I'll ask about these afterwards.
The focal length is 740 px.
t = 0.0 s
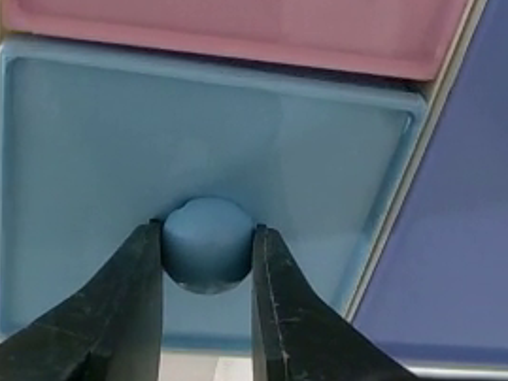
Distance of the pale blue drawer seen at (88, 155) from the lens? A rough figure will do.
134 mm
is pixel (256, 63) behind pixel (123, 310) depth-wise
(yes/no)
Yes
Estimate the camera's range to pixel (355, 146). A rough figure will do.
137 mm
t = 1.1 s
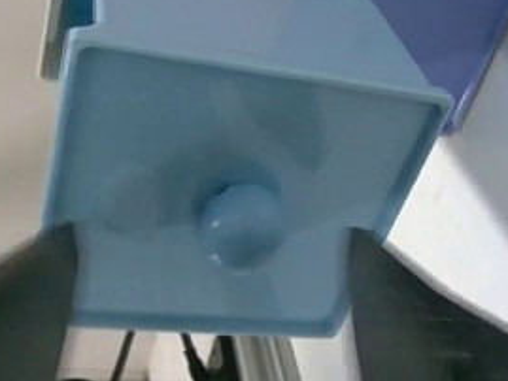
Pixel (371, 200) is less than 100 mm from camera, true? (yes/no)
No
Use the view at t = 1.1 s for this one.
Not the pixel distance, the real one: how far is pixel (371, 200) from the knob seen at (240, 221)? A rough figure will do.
31 mm
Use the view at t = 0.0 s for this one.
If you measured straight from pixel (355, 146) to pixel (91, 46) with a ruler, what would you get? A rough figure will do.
51 mm
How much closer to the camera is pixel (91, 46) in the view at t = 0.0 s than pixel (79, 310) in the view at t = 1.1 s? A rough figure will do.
46 mm
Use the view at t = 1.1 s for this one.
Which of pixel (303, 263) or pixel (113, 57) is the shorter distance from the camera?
Pixel (113, 57)
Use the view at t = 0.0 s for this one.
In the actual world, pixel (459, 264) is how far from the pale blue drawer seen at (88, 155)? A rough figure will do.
78 mm
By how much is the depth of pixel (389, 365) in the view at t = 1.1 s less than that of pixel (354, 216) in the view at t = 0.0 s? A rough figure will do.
44 mm
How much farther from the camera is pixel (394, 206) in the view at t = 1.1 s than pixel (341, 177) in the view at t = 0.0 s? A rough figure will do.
24 mm
